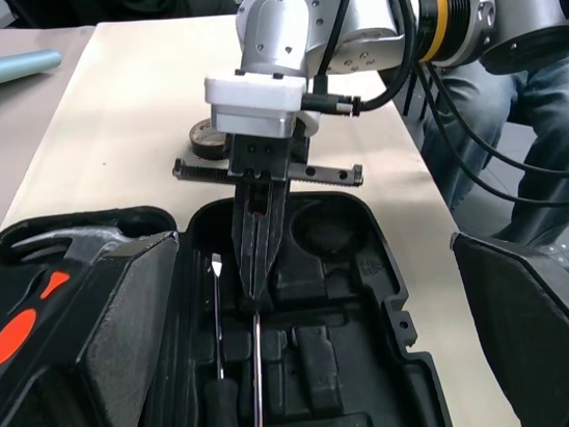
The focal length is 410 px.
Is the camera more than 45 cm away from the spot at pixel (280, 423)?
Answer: Nope.
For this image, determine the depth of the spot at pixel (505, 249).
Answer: Roughly 8.2 cm.
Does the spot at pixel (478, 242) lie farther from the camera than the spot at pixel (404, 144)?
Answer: Nope.
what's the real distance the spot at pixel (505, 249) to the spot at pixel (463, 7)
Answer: They're about 24.1 cm apart.
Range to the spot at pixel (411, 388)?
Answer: I'd say 20.5 cm.
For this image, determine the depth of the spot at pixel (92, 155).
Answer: 39.2 cm, roughly.
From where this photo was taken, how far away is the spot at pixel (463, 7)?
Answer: 26.6 cm from the camera.
